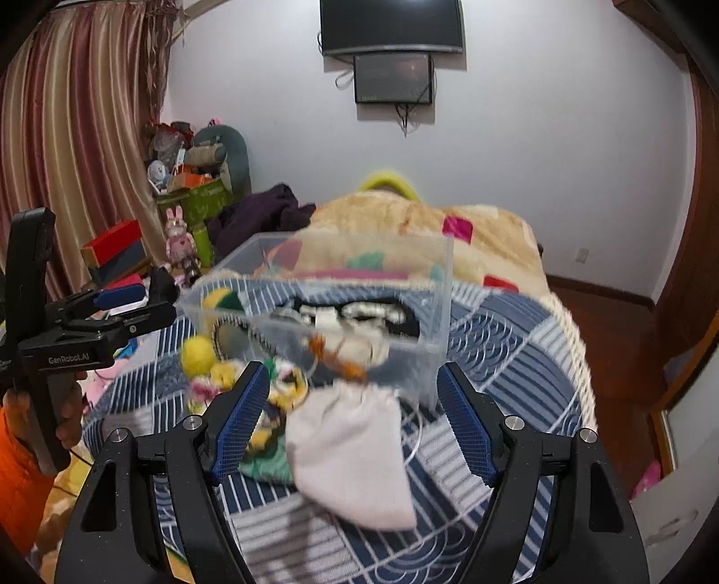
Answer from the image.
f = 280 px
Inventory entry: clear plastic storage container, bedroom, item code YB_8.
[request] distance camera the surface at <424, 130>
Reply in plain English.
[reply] 123.7 centimeters or so.
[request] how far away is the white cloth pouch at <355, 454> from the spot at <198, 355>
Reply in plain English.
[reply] They're about 18.2 centimeters apart.
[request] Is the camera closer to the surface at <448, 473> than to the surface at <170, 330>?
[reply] Yep.
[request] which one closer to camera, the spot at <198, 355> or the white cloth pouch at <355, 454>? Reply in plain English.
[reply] Going with the white cloth pouch.
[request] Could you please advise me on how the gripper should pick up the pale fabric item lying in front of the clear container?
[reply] Pinch a fold of the fabric gently and lift it slowly so that it doesn't snag on nearby items.
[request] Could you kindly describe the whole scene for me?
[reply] A clear plastic container sits on a patterned bed cover, with soft, colourful items and a pale cloth pouch in front of it. Black gripper jaws with blue pads reach in from the bottom, and another gripper is held by a person in an orange sleeve on the left. Behind the bed are a wall-mounted screen, striped curtains and a pile of assorted belongings.
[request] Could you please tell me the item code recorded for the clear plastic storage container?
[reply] YB_8
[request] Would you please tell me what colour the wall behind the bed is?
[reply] White
